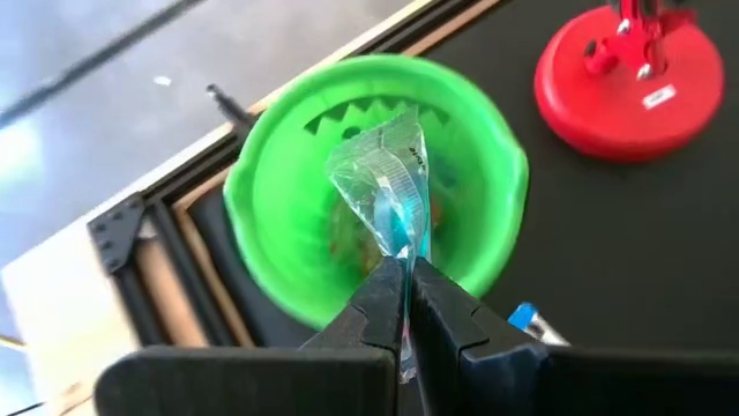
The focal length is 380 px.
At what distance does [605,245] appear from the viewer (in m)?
0.316

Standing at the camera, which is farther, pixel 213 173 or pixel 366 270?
pixel 213 173

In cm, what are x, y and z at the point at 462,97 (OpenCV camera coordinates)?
(5.4, -6.8, 22.4)

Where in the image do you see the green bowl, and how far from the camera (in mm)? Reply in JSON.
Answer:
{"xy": [277, 250], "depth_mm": 237}

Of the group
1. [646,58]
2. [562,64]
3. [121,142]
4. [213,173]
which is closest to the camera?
[646,58]

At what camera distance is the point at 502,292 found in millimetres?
318

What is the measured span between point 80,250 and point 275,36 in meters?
1.353

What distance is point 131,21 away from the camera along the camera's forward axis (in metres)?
1.627

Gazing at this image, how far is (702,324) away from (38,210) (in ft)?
6.389

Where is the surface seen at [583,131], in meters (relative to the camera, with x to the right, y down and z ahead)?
(0.183, -0.069, 0.321)

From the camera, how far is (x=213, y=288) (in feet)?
1.132

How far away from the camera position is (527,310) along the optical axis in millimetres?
305

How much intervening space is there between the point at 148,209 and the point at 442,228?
0.941 ft

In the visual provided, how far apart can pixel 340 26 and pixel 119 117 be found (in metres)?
0.965

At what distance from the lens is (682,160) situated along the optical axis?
1.066ft

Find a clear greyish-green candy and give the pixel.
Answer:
(387, 184)

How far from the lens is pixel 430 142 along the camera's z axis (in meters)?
0.274

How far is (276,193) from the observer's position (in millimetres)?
255

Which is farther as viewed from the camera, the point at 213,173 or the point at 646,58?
the point at 213,173
